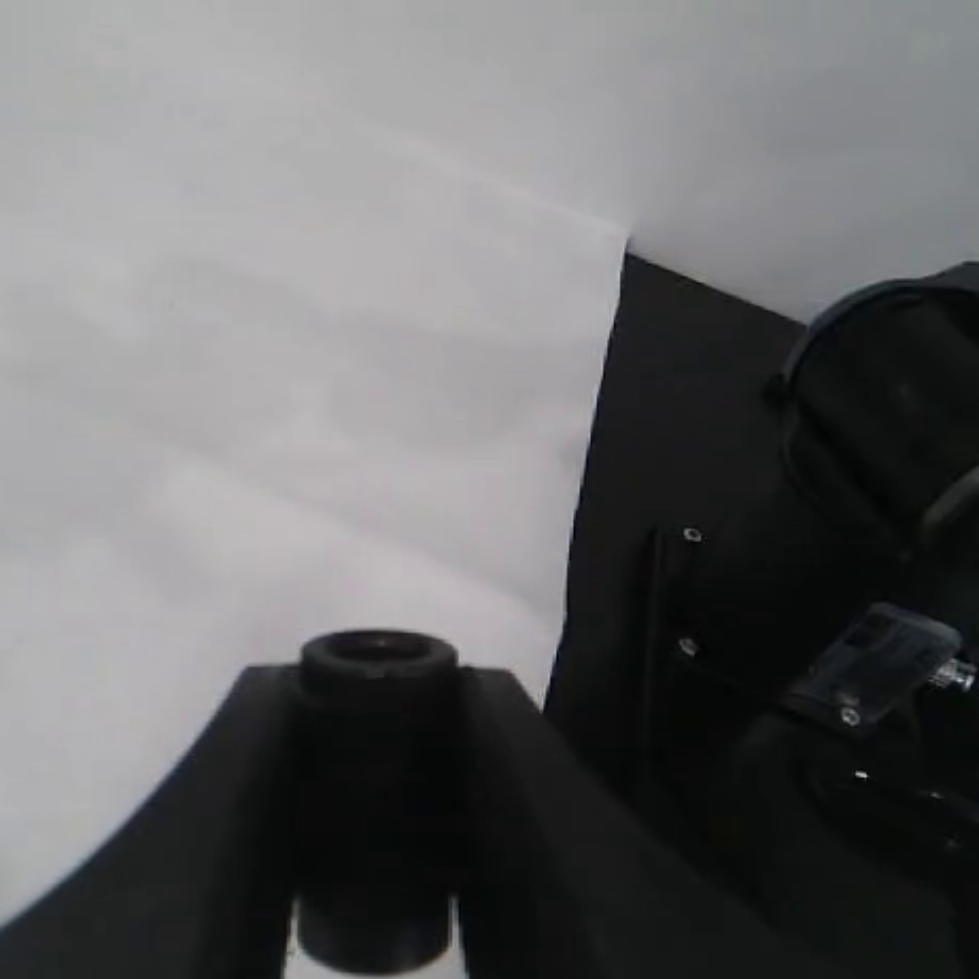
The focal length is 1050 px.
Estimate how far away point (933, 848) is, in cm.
40.5
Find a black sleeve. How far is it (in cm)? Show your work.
Position in the image: (372, 808)
Edge pixels: (379, 629), (379, 975)
Size in the image = 975 - 629 = 346 px
Physical size ~ 3.5 cm
Depth = focal length * physical size / size in the image = 1050 * 3.5 / 346 = 10.6 cm
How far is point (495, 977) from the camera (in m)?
0.09
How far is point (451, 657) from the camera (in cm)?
11.0
